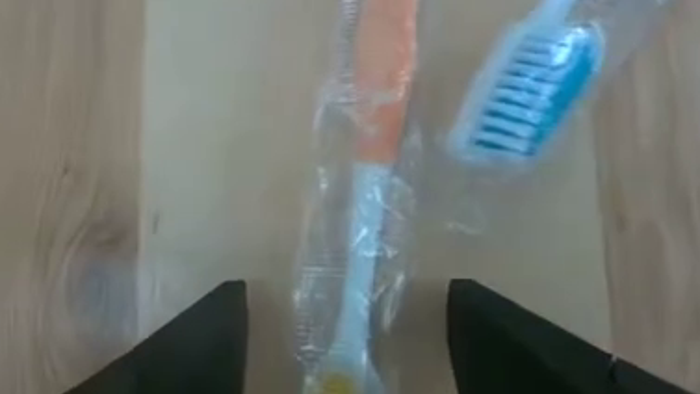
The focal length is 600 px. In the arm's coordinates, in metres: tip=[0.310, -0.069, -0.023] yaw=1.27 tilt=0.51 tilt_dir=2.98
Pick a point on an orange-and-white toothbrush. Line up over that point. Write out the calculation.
Orange-and-white toothbrush: at (381, 67)
Spot straight below the gripper: (356, 307)
Gap right in the image ≈ 0.004 m
Gap up in the image ≈ 0.040 m
Image right, in the arm's axes = (cos(yaw), sin(yaw)) = (cos(1.27), sin(1.27)) = (0.296, 0.955)
Image up, in the arm's axes = (-sin(yaw), cos(yaw)) = (-0.955, 0.296)
Move = gap right · image right + gap up · image up = 0.004 · (0.296, 0.955) + 0.040 · (-0.955, 0.296) = (-0.037, 0.016) m
Goal = tip + move = (0.310, -0.069) + (-0.037, 0.016) = (0.273, -0.053) m
Distance to move = √((-0.037)² + 0.016²) = 0.040 m
Lined up to begin with (within 0.02 m)? 0.040 ≥ 0.02, so no
